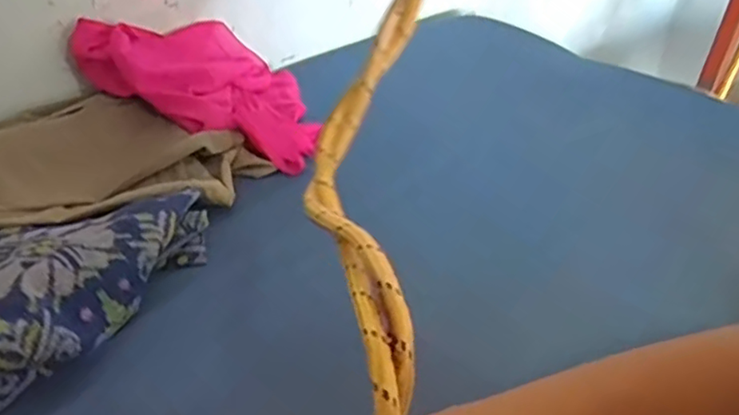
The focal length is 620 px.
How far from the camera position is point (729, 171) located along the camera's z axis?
78.1cm

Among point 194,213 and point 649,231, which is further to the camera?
point 649,231

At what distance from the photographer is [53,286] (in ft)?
1.636

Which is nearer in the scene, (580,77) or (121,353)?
(121,353)

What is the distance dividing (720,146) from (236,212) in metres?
0.614

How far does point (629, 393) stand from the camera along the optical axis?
292mm

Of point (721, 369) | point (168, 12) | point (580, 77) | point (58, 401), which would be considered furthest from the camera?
point (580, 77)

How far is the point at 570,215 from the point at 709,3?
1.218 meters

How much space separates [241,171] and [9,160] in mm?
242

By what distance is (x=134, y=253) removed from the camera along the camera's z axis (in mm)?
552

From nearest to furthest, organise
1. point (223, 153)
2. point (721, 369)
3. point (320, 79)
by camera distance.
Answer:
1. point (721, 369)
2. point (223, 153)
3. point (320, 79)

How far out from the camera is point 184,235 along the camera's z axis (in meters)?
0.612

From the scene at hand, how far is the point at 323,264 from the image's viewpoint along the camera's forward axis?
57.5 cm

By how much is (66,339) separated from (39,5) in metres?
0.435

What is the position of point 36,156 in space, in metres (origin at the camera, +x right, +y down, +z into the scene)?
(-0.356, -0.054, 0.661)

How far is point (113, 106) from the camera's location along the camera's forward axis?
29.63 inches

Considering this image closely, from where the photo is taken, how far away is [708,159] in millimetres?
795

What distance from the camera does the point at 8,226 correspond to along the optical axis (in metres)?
0.607

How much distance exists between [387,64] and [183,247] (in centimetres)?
27.2

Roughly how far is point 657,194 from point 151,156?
658mm

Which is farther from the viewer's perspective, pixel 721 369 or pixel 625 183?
pixel 625 183

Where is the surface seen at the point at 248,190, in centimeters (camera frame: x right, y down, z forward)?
(-13.6, -1.9, 69.9)

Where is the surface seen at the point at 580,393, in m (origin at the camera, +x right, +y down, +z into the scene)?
(0.100, 0.088, 0.294)
